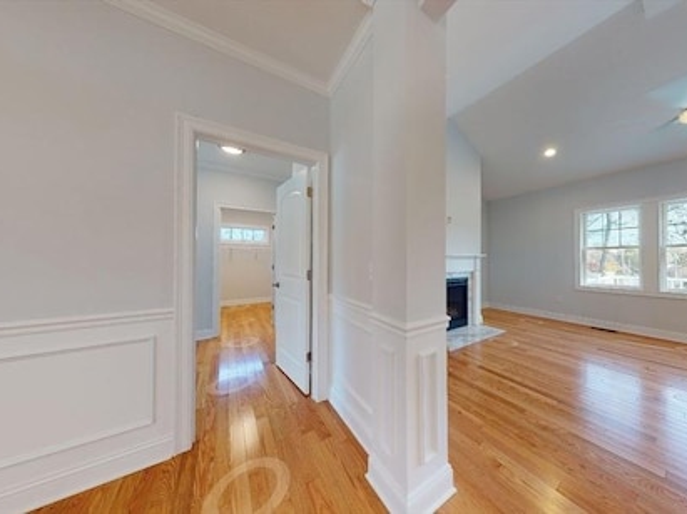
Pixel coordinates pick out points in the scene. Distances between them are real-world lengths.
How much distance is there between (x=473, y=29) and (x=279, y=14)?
161cm

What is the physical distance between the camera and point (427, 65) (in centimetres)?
138

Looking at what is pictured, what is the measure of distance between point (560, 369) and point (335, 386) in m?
2.36

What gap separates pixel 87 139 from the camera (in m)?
1.71

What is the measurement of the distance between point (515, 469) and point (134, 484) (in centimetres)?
201

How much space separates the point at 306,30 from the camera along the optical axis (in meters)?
1.93

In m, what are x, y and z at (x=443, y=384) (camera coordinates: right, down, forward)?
(0.52, 0.63, 1.43)

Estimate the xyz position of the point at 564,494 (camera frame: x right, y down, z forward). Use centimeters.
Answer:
(112, 118, 137)

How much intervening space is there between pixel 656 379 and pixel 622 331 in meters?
2.22

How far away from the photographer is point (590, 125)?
358cm

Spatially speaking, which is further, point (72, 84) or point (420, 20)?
point (72, 84)

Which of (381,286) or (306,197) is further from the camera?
(306,197)

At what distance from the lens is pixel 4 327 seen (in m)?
1.57

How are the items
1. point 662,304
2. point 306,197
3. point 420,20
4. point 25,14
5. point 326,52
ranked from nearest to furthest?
point 420,20 < point 25,14 < point 326,52 < point 306,197 < point 662,304

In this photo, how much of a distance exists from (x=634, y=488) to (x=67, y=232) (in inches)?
123

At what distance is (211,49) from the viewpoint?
2033mm

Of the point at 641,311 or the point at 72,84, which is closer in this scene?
the point at 72,84

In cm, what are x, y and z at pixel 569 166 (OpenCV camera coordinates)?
(380, -150, 454)

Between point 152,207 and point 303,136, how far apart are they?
1.13m

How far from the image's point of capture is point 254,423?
222 centimetres

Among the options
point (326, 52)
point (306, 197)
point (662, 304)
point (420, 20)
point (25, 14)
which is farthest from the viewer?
point (662, 304)

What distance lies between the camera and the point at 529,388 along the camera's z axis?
2.49 meters

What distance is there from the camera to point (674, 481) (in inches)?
53.9
